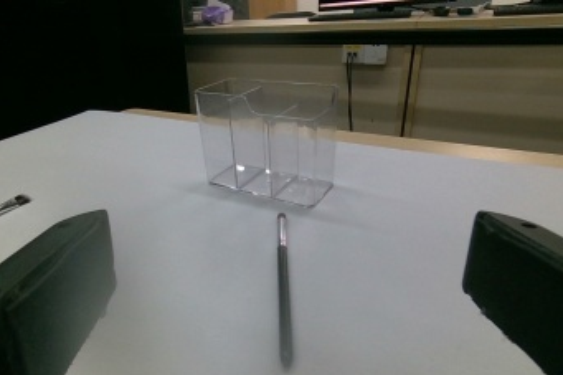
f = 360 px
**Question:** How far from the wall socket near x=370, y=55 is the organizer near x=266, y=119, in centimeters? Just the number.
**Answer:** 127.5

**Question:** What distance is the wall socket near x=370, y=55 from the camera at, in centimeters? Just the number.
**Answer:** 140.4

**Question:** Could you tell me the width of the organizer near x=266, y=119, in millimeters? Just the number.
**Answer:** 133

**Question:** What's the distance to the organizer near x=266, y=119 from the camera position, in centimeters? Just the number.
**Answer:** 31.3

